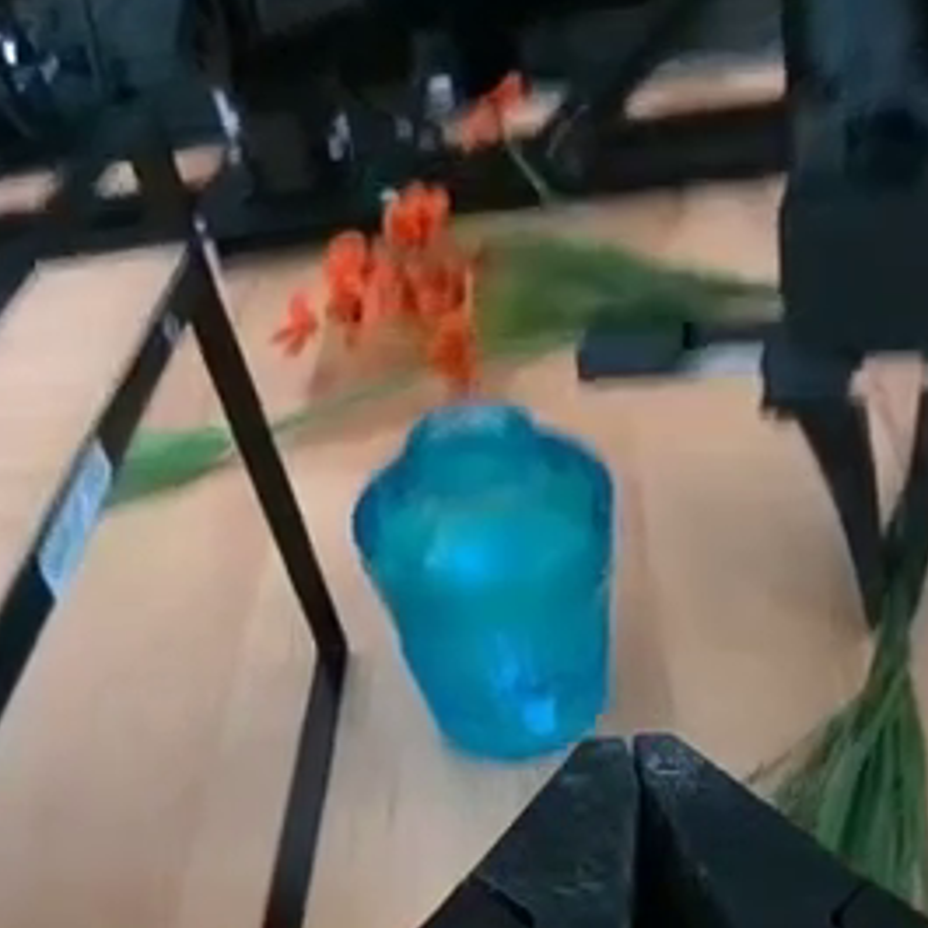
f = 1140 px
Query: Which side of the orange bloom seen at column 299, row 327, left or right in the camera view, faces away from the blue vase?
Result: Left.
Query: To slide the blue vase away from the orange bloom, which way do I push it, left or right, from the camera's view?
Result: Right.
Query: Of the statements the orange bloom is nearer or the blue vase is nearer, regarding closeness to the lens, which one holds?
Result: The blue vase is nearer.
